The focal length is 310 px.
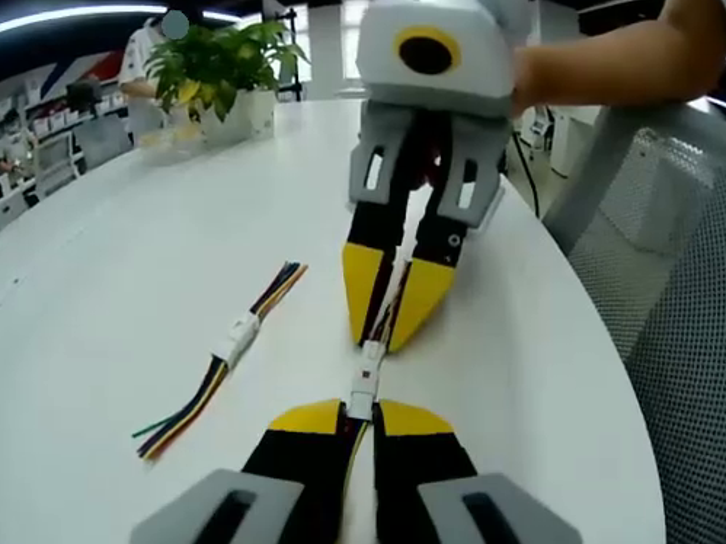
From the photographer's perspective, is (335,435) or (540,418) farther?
(540,418)

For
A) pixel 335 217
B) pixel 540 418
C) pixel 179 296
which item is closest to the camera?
pixel 540 418

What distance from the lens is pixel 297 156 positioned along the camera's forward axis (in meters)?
0.485

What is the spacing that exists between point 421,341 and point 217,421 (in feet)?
0.369

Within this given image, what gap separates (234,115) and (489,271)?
634 mm

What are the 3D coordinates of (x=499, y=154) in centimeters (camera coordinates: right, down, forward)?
(7.0, -5.9, 13.8)

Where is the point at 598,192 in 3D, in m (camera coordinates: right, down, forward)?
(0.219, -0.070, 0.216)

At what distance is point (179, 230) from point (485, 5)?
319 mm

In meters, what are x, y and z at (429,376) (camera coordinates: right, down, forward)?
(0.033, 0.051, 0.143)

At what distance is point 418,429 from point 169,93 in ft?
2.683

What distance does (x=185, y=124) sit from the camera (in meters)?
0.567

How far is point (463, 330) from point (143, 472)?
0.603 ft

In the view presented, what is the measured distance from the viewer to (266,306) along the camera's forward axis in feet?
0.592

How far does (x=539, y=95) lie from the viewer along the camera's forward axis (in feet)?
0.643

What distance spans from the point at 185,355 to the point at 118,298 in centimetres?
10.4

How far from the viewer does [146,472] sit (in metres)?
0.090

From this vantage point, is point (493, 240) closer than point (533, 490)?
No

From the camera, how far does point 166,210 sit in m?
0.330

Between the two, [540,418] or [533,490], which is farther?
[540,418]

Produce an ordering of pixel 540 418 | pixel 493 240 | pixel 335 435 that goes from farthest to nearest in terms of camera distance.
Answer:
pixel 493 240 > pixel 540 418 > pixel 335 435

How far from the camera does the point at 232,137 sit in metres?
0.613

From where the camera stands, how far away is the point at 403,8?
90mm

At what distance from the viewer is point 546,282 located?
198 millimetres
